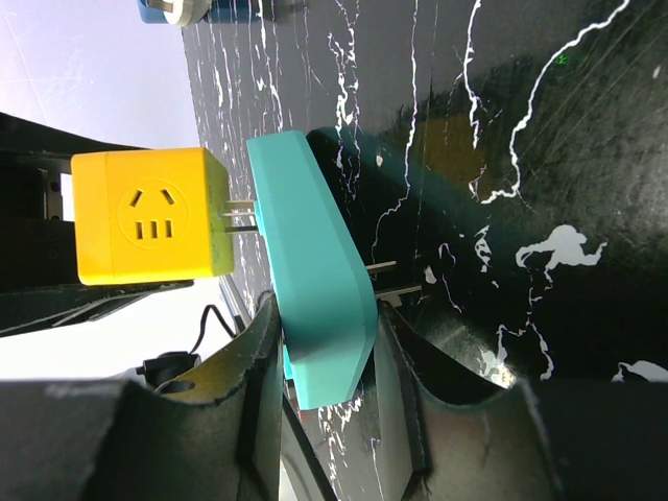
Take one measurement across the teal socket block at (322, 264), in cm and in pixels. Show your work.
Real span ≈ 2.9 cm
Edge pixels: (271, 276), (359, 256)
Span in pixels = √((359 − 271)² + (276 − 256)²) = 90 px
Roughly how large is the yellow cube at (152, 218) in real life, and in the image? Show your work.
Real span ≈ 5.8 cm
Edge pixels: (148, 150), (156, 281)
Span in pixels = √((156 − 148)² + (281 − 150)²) = 131 px
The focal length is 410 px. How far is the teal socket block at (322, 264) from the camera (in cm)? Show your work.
Distance from the camera = focal length × real span / span in pixels = 410 × 2.9 / 90 = 13.2 cm
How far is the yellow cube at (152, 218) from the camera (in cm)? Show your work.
Distance from the camera = focal length × real span / span in pixels = 410 × 5.8 / 131 = 18.2 cm
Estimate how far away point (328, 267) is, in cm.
13.3
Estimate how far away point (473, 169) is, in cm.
11.2
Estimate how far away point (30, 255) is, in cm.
21.4
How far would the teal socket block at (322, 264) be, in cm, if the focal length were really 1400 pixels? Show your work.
Distance from the camera = focal length × real span / span in pixels = 1400 × 2.9 / 90 = 45.1 cm
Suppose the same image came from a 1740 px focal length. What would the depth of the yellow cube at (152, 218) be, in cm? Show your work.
Distance from the camera = focal length × real span / span in pixels = 1740 × 5.8 / 131 = 77.0 cm
